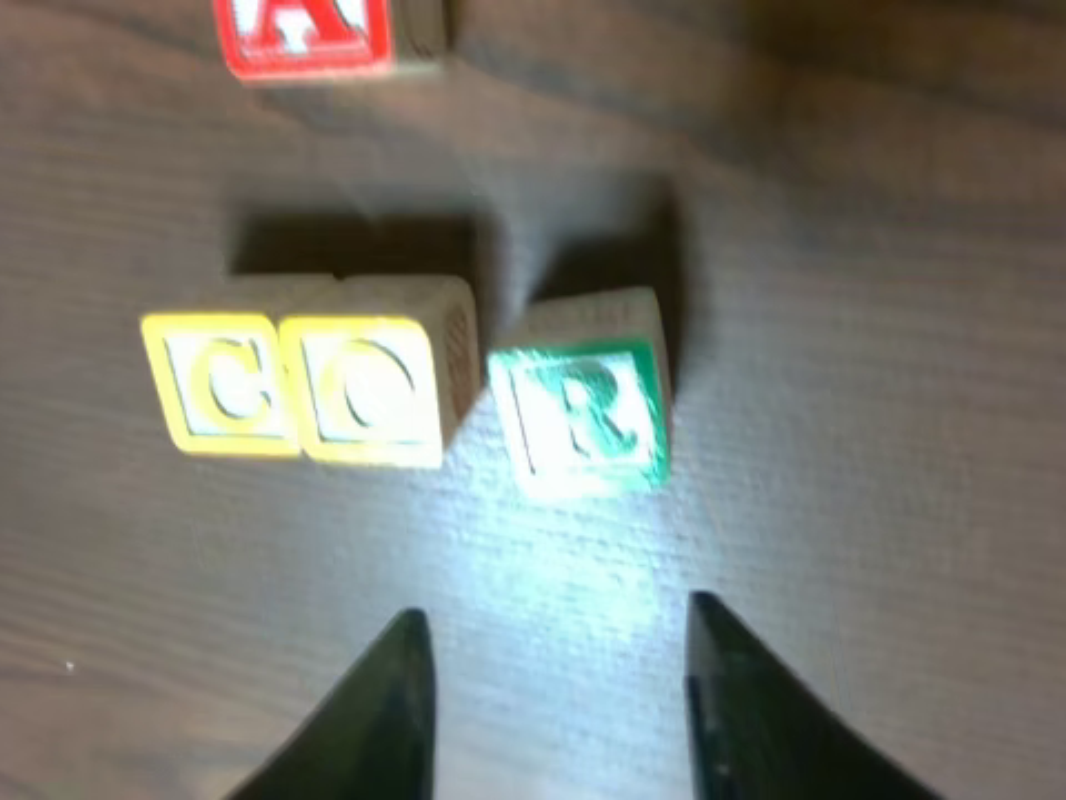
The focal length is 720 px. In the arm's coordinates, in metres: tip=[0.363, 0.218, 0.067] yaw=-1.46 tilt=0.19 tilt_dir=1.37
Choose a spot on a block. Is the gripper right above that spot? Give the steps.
Block: at (578, 367)
Where the gripper would land: (582, 498)
Error right in the image ~ -0.001 m
Error up in the image ~ 0.026 m
Image right, in the arm's axes = (cos(yaw), sin(yaw)) = (cos(-1.46), sin(-1.46)) = (0.111, -0.994)
Image up, in the arm's axes = (-sin(yaw), cos(yaw)) = (0.994, 0.111)
Move = error right * image right + error up * image up = -0.001 * (0.111, -0.994) + 0.026 * (0.994, 0.111) = (0.026, 0.004) m
New position = tip + move = (0.363, 0.218) + (0.026, 0.004) = (0.389, 0.222) m
Length of the move = sqrt(0.026**2 + 0.004**2) = 0.026 m
Lined up (within 0.02 m)? 0.026 >= 0.02, so no
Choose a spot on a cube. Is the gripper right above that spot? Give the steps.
Cube: at (380, 352)
Where the gripper would land: (582, 498)
Error right in the image ~ -0.038 m
Error up in the image ~ 0.025 m
Image right, in the arm's axes = (cos(yaw), sin(yaw)) = (cos(-1.46), sin(-1.46)) = (0.111, -0.994)
Image up, in the arm's axes = (-sin(yaw), cos(yaw)) = (0.994, 0.111)
Move = error right * image right + error up * image up = -0.038 * (0.111, -0.994) + 0.025 * (0.994, 0.111) = (0.021, 0.041) m
New position = tip + move = (0.363, 0.218) + (0.021, 0.041) = (0.384, 0.259) m
Length of the move = sqrt(0.021**2 + 0.041**2) = 0.046 m
Lined up (within 0.02 m)? 0.046 >= 0.02, so no
